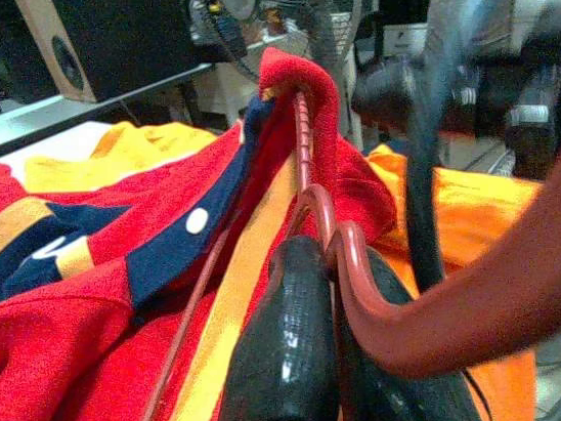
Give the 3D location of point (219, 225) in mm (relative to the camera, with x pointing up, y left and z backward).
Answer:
(-7, 27, -185)

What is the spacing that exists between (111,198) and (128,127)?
0.757 ft

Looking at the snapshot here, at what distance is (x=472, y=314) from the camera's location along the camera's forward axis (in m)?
0.049

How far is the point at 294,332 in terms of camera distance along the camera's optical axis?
0.201 ft

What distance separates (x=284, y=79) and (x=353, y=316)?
13.3 cm

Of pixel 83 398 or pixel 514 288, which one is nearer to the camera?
pixel 514 288

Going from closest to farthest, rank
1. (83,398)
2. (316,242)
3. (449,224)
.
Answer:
(316,242) < (83,398) < (449,224)

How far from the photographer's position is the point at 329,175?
17.0 cm

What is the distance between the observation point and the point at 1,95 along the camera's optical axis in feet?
3.766

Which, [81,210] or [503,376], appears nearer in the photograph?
[503,376]

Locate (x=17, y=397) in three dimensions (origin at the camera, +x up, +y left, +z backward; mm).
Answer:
(-64, 90, -143)

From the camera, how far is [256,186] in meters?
0.185

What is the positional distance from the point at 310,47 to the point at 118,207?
663 mm

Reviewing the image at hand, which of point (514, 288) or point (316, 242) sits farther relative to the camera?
point (316, 242)

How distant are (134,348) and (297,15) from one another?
0.785 m

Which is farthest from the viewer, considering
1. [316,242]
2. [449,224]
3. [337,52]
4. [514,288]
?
[337,52]

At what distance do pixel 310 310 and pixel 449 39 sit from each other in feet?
0.239

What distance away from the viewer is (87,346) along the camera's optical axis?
16.7 centimetres

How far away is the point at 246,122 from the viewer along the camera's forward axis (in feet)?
0.597

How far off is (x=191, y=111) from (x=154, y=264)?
3.066 feet

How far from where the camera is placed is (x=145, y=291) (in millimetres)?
187

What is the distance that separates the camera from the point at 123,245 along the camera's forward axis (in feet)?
0.761

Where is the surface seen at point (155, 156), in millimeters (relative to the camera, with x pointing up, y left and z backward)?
(63, 145, -484)
